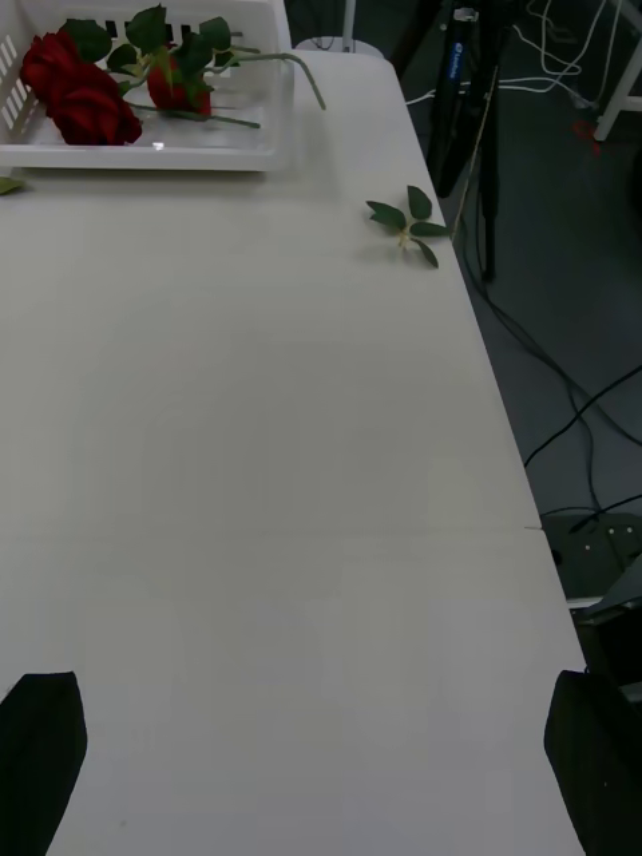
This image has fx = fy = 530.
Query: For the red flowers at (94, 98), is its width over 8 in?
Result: No.
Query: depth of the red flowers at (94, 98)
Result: 592 mm.
